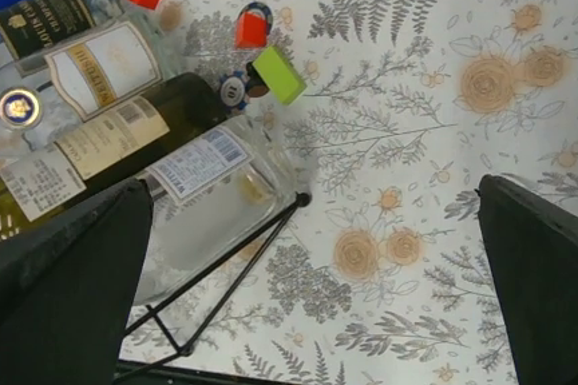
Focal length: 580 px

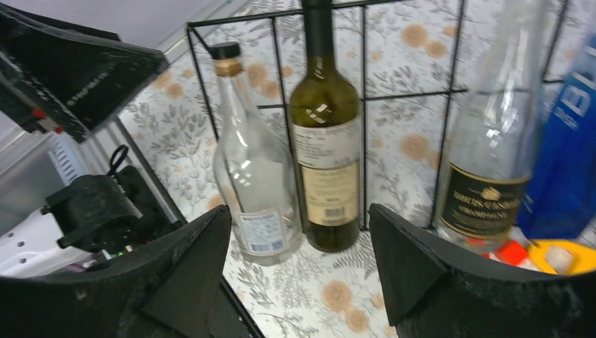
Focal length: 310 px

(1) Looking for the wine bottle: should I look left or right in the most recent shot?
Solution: Right
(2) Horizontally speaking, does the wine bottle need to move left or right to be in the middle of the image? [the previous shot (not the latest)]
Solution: Right
